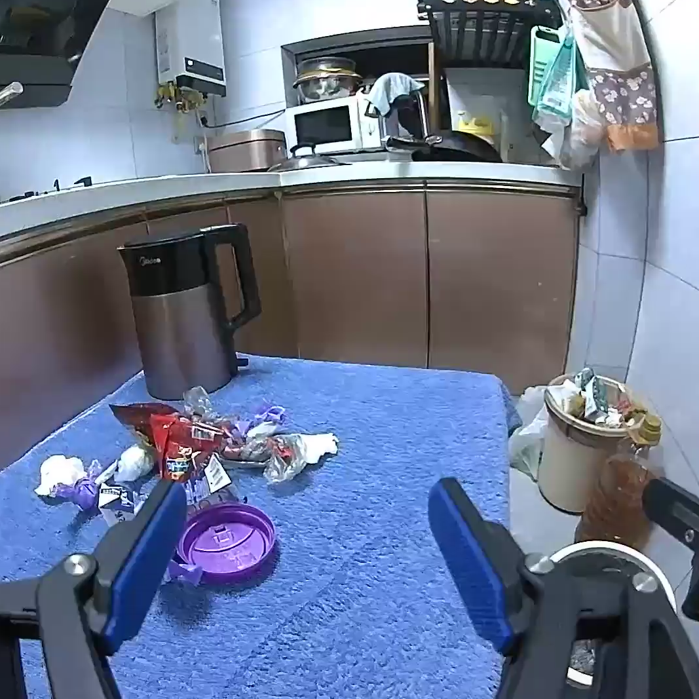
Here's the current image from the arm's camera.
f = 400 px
If the round purple lid and the dark electric kettle swapped places, would the round purple lid end up farther from the camera than it is now?
[A] no
[B] yes
[B] yes
Which side should I shove the round purple lid from, right or left, so it slides out of the frame across the closer side edge?
[A] right
[B] left
[A] right
A person stands in front of the camera, facing it. Which of their hands, left or right, is nearer to the round purple lid?
[A] right
[B] left
[A] right
